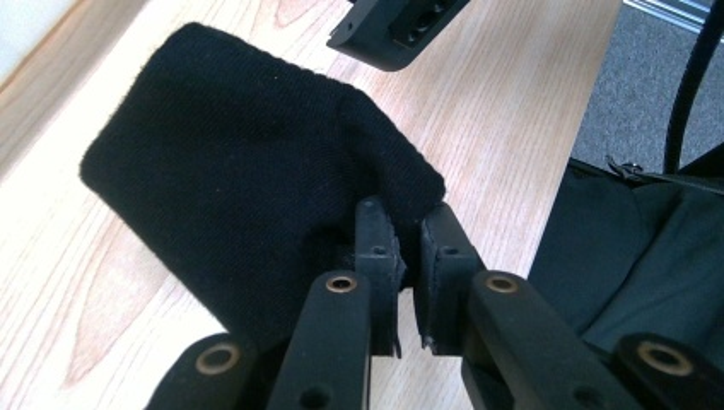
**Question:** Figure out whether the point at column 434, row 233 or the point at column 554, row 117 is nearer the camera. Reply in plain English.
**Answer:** When the point at column 554, row 117 and the point at column 434, row 233 are compared by distance to the camera, the closer is the point at column 434, row 233.

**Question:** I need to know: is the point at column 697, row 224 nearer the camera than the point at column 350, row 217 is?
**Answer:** no

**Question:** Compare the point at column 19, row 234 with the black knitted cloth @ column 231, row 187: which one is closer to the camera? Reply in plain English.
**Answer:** Depth-wise, of the point at column 19, row 234 and the black knitted cloth @ column 231, row 187, the nearer is the black knitted cloth @ column 231, row 187.

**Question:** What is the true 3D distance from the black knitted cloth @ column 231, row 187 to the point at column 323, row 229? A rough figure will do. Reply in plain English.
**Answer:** The estimated distance from the point at column 323, row 229 to the black knitted cloth @ column 231, row 187 is 23 mm.

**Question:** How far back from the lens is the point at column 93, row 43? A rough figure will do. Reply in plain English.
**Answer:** Looking through the camera, the point at column 93, row 43 is about 154 mm away.

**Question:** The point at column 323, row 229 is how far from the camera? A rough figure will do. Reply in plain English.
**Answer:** The scene depth at the point at column 323, row 229 is 90 mm.

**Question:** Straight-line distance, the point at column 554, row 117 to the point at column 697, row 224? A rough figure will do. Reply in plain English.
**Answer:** The distance from the point at column 554, row 117 to the point at column 697, row 224 is 139 mm.

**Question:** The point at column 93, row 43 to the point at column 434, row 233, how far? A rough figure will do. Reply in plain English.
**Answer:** The distance from the point at column 93, row 43 to the point at column 434, row 233 is 165 mm.

